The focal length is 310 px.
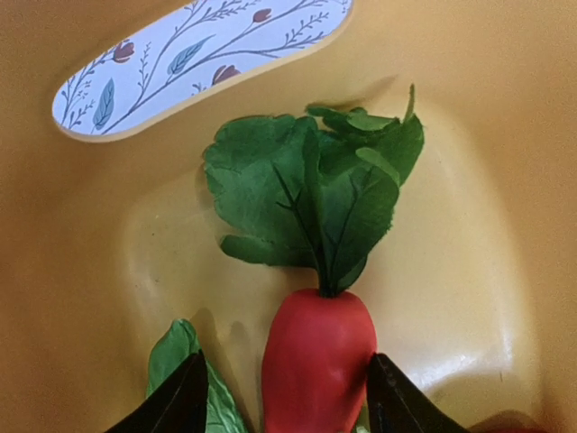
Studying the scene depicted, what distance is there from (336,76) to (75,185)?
0.096m

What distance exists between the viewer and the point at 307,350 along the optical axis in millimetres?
89

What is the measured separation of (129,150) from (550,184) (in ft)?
0.476

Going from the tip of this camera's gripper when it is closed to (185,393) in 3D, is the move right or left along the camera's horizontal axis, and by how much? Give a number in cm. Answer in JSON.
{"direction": "left", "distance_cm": 2.8}

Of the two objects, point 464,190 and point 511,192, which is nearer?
point 511,192

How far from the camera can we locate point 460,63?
0.280 ft

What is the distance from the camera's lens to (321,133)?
99 millimetres

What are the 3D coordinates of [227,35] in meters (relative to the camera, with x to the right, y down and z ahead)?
(-0.031, -0.094, 0.143)

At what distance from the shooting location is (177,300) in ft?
0.453

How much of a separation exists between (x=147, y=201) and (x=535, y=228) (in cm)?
16.7

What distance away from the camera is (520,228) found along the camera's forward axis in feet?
0.346

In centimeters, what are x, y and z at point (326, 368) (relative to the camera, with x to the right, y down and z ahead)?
(1.3, 4.8, 8.6)

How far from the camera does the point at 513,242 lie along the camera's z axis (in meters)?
0.112

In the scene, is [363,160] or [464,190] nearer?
[363,160]

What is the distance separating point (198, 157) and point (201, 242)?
0.042 meters

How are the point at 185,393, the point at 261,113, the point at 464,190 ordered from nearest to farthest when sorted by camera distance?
1. the point at 185,393
2. the point at 261,113
3. the point at 464,190

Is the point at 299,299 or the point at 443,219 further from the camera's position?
the point at 443,219

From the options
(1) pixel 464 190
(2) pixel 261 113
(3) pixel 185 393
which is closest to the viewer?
(3) pixel 185 393

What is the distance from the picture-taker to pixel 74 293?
104 mm

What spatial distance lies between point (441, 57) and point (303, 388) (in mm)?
120

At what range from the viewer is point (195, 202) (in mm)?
137

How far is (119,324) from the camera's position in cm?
12.5

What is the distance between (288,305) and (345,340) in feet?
0.074

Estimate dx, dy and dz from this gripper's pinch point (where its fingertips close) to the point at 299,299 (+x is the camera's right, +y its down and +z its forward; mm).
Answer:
(4, -23, 7)

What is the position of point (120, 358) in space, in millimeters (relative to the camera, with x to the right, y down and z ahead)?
(-76, 67, 117)

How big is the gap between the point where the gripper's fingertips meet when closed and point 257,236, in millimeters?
47

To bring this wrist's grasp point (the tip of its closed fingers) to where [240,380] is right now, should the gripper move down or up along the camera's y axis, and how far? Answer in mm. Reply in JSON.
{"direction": "down", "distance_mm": 30}
